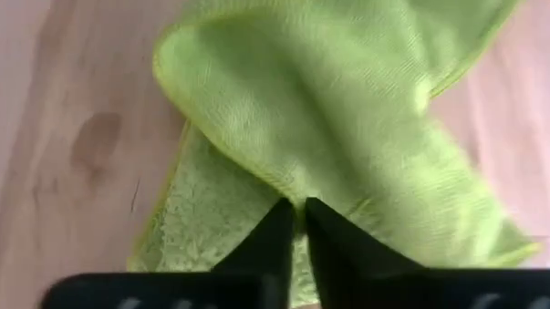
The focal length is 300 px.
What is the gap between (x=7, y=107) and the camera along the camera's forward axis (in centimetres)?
12.4

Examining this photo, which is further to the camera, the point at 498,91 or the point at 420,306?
the point at 498,91

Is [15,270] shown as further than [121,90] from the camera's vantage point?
No

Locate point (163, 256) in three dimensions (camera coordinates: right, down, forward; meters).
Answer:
(-0.043, 0.040, 0.114)

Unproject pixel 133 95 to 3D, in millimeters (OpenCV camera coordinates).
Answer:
(-66, -28, 137)

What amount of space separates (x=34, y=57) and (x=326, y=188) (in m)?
0.143

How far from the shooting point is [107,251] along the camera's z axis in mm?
117

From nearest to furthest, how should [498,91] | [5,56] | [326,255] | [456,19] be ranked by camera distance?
[326,255], [5,56], [456,19], [498,91]

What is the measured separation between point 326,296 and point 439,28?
0.517ft

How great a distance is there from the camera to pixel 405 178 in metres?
0.127

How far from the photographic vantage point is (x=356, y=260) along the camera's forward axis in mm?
62

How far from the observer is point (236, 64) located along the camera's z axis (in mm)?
125

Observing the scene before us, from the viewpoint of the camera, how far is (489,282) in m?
0.034

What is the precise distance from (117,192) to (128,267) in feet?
0.102

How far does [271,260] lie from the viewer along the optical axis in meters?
0.062

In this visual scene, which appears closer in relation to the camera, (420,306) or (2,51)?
(420,306)

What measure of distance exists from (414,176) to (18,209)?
0.163 meters

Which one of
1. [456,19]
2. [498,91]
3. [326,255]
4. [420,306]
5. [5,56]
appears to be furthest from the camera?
[498,91]

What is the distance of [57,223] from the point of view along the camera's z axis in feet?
0.379

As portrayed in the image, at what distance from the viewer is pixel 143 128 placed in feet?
0.440

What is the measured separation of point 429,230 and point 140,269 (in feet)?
0.396

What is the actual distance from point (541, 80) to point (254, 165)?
0.691ft

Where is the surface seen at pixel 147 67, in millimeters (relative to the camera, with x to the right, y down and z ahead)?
(-62, -42, 143)
